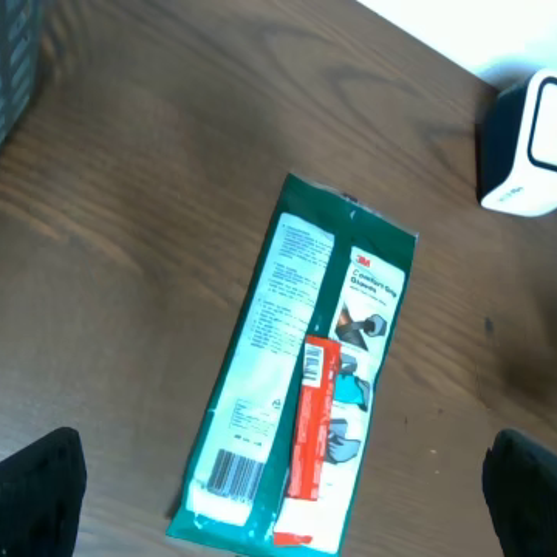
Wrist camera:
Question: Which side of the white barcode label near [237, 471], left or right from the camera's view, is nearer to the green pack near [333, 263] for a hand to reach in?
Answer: Right

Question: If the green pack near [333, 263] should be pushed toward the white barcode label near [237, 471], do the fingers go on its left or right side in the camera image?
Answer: Right

